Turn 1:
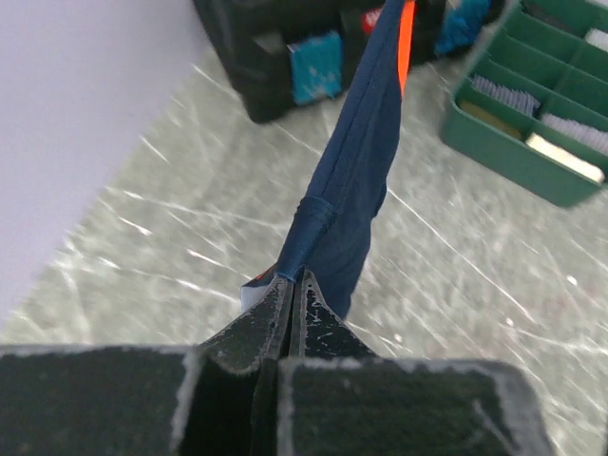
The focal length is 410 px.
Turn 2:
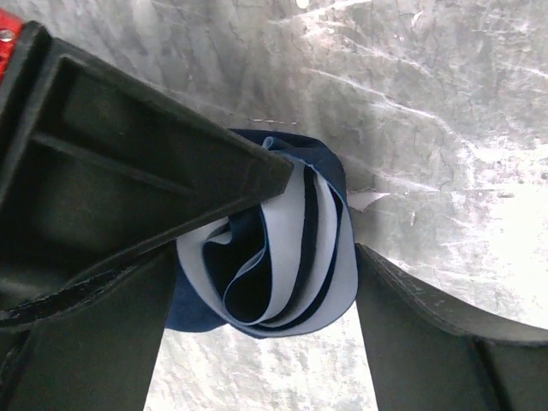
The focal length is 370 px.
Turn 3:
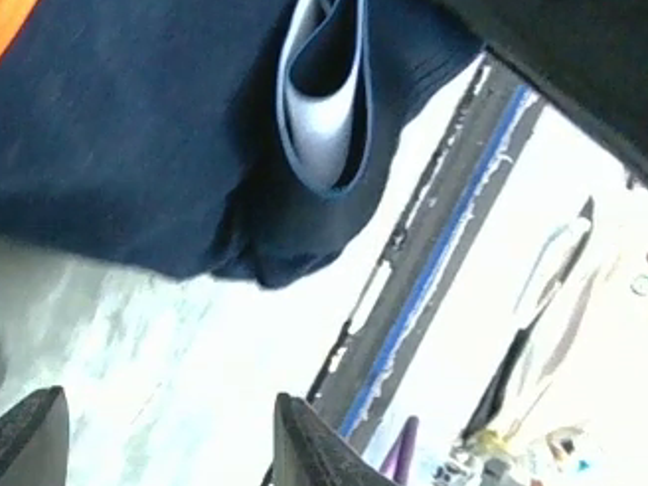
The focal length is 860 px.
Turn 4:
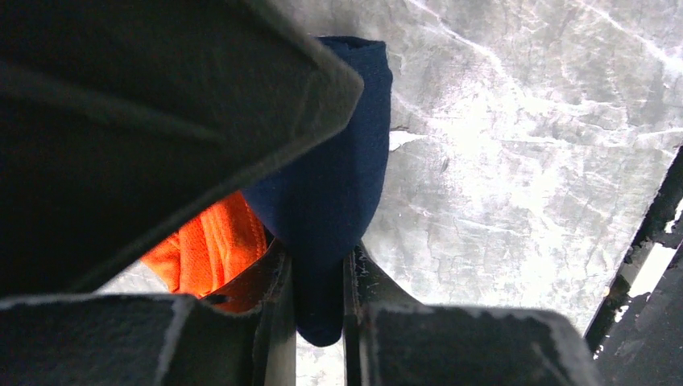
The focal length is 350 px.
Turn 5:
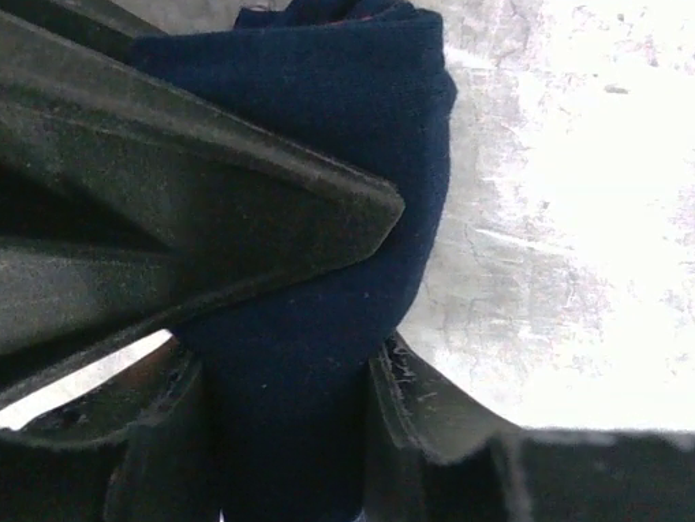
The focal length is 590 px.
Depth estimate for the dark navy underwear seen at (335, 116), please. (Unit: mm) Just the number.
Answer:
95
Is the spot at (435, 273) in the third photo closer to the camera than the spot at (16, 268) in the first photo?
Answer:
yes
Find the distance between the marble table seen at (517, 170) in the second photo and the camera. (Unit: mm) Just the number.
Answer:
146
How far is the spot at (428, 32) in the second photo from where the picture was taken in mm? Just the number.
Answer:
143
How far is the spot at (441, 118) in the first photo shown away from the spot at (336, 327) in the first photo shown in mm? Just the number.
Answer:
600
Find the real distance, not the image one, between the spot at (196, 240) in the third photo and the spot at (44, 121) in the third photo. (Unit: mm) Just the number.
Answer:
59
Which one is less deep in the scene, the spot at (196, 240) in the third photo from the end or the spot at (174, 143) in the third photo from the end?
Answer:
spot at (174, 143) in the third photo from the end
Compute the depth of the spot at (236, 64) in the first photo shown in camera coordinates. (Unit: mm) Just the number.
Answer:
495
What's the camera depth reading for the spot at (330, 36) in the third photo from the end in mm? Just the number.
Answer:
163
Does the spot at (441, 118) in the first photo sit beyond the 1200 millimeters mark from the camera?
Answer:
no
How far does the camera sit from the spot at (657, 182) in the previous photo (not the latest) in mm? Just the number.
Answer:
141
